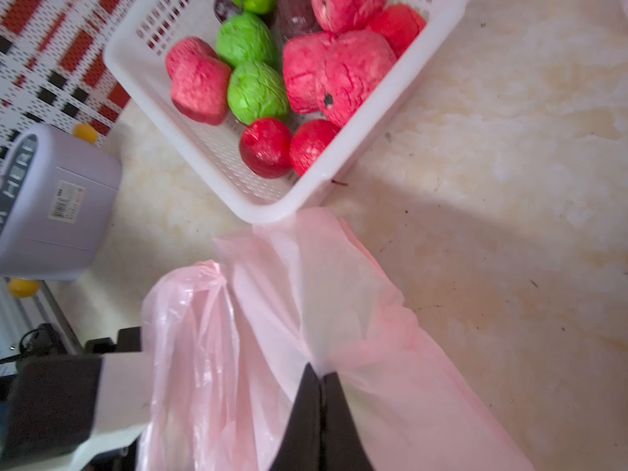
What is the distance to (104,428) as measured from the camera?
0.357 ft

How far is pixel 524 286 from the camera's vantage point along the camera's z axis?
0.716 ft

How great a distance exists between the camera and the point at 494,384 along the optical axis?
20.9 centimetres

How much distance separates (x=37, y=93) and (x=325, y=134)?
0.502 meters

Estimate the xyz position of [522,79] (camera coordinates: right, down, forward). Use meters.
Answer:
(0.198, -0.139, 0.256)

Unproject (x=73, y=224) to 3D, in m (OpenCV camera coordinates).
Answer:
(-0.335, -0.015, 0.358)

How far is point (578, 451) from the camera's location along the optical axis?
18.7cm

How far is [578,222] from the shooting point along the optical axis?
21.7 cm

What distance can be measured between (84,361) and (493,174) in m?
0.312

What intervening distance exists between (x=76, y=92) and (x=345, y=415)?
2.054ft

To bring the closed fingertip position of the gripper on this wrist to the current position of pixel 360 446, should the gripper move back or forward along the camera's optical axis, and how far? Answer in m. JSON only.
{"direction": "back", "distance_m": 0.034}

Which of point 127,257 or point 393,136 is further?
point 127,257

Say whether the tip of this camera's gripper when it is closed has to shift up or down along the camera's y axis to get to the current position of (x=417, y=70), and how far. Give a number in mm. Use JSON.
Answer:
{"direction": "up", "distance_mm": 157}

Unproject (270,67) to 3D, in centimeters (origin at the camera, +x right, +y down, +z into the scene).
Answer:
(-4.8, -17.0, 28.5)

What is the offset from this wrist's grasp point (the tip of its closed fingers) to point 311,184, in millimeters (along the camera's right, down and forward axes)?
(0, -83, 89)

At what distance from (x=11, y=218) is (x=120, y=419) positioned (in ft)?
1.215

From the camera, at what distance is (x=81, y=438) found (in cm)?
10.5

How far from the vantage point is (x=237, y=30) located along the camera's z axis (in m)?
0.294

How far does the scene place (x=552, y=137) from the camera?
236mm

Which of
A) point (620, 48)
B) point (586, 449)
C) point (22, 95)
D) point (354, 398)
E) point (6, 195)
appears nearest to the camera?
point (354, 398)

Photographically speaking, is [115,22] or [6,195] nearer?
[6,195]

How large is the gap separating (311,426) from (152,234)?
14.68 inches

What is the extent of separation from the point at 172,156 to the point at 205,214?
0.117 meters

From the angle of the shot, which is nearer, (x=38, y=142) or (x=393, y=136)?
(x=393, y=136)

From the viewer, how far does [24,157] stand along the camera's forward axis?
339mm

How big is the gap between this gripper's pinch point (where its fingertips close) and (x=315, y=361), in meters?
0.011

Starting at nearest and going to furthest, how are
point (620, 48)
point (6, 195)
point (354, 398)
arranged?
point (354, 398) < point (620, 48) < point (6, 195)
